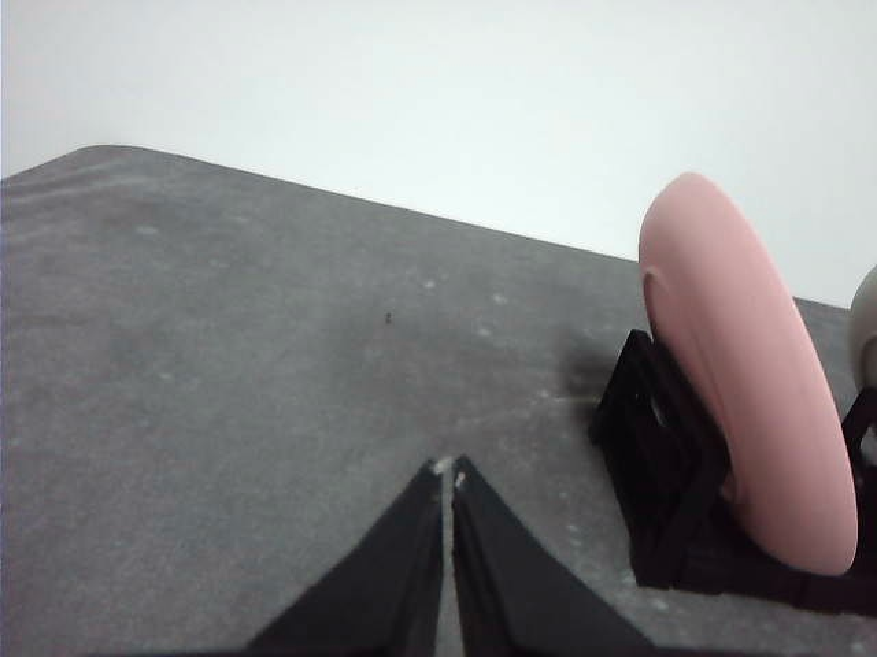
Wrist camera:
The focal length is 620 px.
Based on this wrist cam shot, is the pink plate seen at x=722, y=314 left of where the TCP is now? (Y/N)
N
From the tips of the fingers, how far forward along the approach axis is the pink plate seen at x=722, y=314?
About 12.9 centimetres.
